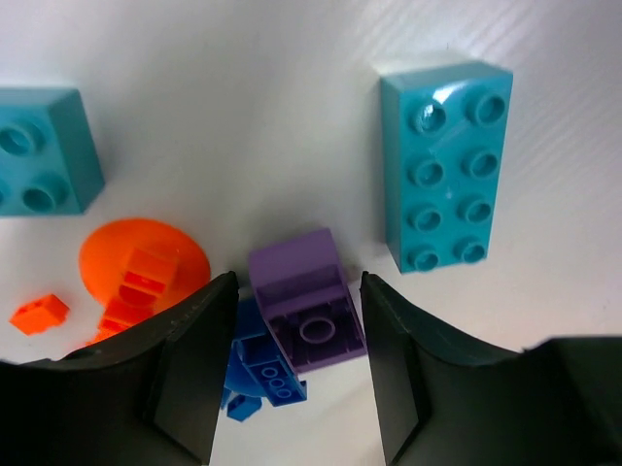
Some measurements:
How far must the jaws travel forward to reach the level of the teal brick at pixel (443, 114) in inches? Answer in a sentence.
The gripper's remaining advance to be level with the teal brick at pixel (443, 114) is 0.3 in.
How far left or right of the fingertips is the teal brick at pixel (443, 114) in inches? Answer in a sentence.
Relative to the jaws, the side-to-side position of the teal brick at pixel (443, 114) is 1.6 in right.
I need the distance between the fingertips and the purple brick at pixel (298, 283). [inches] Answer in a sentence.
Right now, the purple brick at pixel (298, 283) is 0.9 in from the gripper tips.
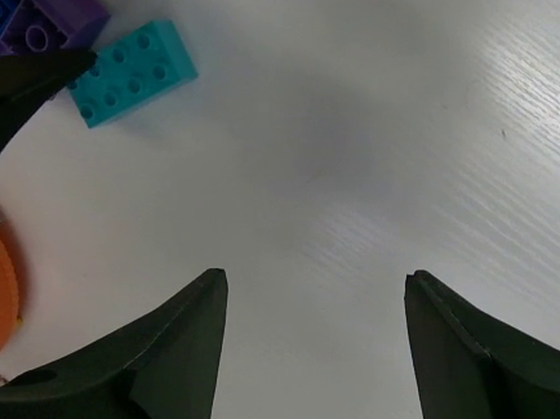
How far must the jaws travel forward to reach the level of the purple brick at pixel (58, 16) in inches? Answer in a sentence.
The gripper's remaining advance to be level with the purple brick at pixel (58, 16) is 6.1 in.
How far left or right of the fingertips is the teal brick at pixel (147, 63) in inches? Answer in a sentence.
Relative to the jaws, the side-to-side position of the teal brick at pixel (147, 63) is 3.3 in left.
